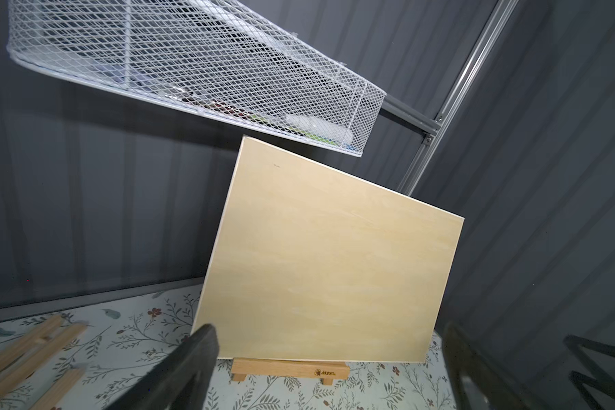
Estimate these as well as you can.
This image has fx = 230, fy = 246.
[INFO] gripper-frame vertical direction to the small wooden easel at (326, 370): Down.
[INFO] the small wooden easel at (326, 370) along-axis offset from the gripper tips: 16.1 centimetres.
